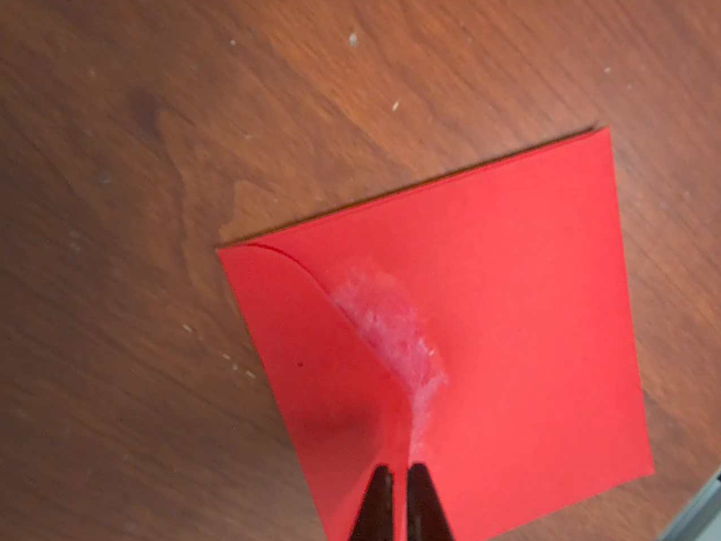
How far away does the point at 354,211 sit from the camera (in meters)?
0.103

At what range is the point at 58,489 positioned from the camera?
0.120 meters

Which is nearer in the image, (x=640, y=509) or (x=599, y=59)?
(x=599, y=59)

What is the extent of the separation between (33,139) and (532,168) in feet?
0.416

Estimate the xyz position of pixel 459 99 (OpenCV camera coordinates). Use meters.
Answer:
(0.027, -0.043, 0.099)

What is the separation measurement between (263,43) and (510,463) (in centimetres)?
13.4

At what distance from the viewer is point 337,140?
10.1 centimetres

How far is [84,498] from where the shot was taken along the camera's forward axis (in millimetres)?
121

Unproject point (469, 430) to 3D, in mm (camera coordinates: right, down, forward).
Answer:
(34, 46, 115)

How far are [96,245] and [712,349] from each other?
18.9 cm

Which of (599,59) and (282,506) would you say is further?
(282,506)

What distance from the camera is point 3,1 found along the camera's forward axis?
95 millimetres

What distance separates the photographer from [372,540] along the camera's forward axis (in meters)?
0.069

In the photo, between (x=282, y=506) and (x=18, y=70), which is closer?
(x=18, y=70)

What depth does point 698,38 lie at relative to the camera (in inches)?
3.80

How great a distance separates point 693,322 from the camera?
0.114 m

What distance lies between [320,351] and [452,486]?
59mm

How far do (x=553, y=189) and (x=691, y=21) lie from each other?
0.059 meters

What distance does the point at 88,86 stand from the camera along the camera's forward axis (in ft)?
0.323

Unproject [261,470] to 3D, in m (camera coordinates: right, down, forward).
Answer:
(-0.029, 0.056, 0.120)

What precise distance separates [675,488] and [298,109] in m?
0.173
